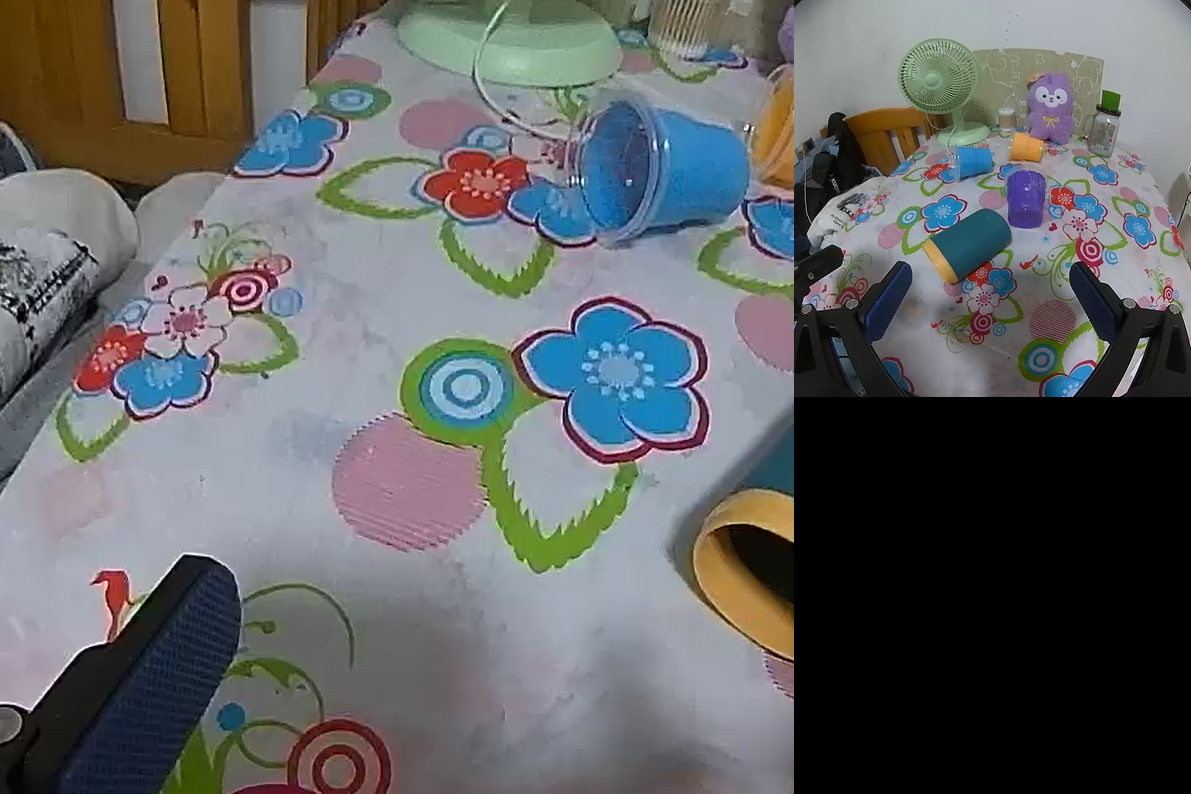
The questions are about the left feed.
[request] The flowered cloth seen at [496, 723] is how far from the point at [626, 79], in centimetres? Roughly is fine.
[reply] 47 cm.
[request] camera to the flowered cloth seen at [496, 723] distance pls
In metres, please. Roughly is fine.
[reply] 0.22 m.
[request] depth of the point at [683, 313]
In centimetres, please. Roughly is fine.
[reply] 35 cm.
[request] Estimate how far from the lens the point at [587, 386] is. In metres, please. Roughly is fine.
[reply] 0.31 m.
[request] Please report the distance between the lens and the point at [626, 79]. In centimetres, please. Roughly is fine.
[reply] 52 cm.
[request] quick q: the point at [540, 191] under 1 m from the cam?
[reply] Yes.
